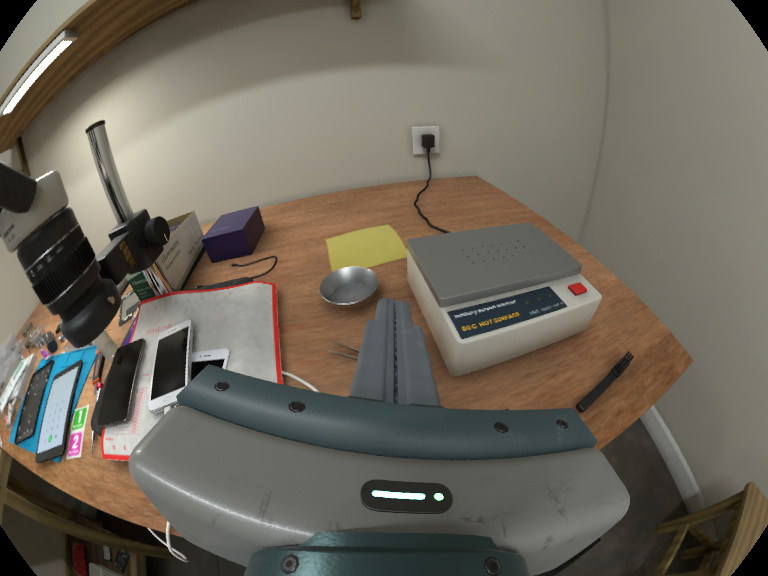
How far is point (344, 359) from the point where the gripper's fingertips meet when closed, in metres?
0.115

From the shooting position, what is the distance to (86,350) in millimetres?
300

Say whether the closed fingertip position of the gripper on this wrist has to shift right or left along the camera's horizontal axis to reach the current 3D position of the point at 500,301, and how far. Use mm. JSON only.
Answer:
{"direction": "right", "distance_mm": 112}

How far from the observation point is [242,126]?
565 millimetres

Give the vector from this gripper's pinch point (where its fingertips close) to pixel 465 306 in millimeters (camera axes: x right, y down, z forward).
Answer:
(73, -2, 50)

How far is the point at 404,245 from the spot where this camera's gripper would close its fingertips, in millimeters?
280

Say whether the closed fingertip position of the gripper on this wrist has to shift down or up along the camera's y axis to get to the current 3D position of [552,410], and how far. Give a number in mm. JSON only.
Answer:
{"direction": "down", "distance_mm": 22}

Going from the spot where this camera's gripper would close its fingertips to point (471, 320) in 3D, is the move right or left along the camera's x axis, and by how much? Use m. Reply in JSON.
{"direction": "right", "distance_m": 0.075}

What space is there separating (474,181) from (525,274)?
568 millimetres

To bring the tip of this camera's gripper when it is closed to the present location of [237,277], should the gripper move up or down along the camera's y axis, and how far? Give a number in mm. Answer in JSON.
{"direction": "up", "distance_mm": 39}

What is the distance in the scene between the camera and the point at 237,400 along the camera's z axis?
0.063 metres

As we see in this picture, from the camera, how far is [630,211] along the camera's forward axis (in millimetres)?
736

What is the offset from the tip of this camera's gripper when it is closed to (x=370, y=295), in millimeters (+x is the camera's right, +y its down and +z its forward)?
(-23, -10, 134)

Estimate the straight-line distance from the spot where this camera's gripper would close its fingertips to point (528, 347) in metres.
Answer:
0.163

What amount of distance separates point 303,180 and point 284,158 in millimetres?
86

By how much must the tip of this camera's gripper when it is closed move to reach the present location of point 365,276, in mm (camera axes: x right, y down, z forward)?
(-33, -36, 181)

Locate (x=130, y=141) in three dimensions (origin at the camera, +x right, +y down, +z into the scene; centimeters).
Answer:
(-74.5, -43.1, 46.4)

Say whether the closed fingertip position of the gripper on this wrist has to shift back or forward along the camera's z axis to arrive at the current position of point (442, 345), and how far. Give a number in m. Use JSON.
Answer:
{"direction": "forward", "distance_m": 0.062}

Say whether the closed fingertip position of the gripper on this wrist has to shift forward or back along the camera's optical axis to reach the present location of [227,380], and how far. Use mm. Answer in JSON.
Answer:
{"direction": "back", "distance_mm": 138}

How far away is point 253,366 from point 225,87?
69.6cm
